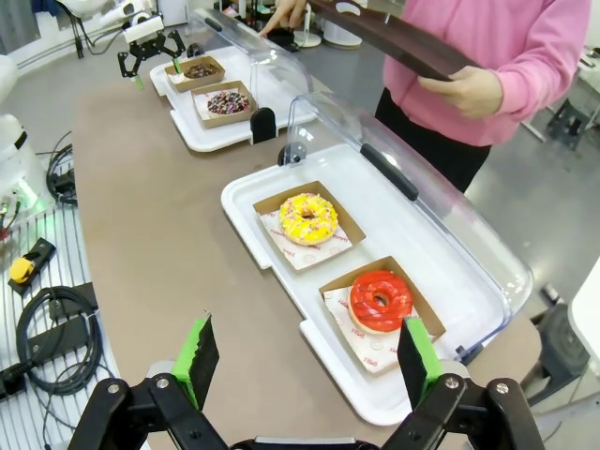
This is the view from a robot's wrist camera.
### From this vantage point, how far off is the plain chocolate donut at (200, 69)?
around 825 millimetres

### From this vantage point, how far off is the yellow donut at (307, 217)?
around 542 millimetres

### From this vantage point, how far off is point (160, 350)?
around 424 millimetres

